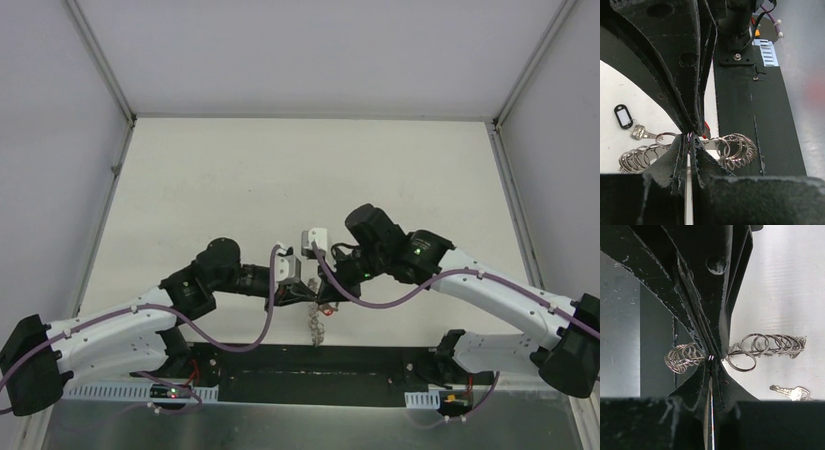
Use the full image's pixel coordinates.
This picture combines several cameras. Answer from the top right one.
The z-distance from the camera to the small silver key at (x=640, y=133) is 31.0 centimeters.
The Euclidean distance from point (x=792, y=14) to point (x=794, y=116) measures 25.9 centimeters.
Looking at the black tag at (x=623, y=116) and point (x=792, y=14), the camera sits closer to the black tag at (x=623, y=116).
The picture puts point (x=622, y=122) at a depth of 31.1 centimeters.
The distance between the lens and point (x=812, y=68) is 41.8 centimeters.
